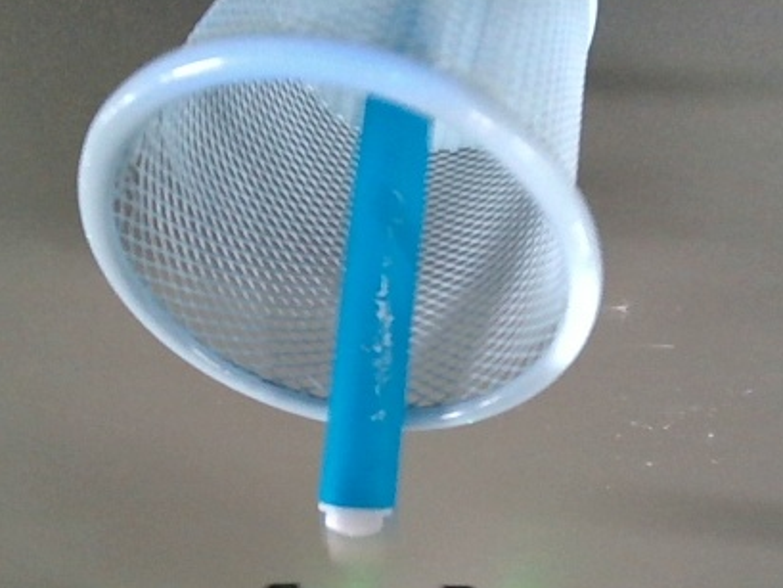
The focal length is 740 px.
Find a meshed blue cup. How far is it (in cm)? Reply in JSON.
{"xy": [240, 203], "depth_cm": 16.3}
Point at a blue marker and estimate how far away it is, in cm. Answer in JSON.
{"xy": [372, 328], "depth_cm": 14.2}
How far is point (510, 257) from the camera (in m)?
0.173
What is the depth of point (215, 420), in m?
0.366
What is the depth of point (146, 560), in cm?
54.2
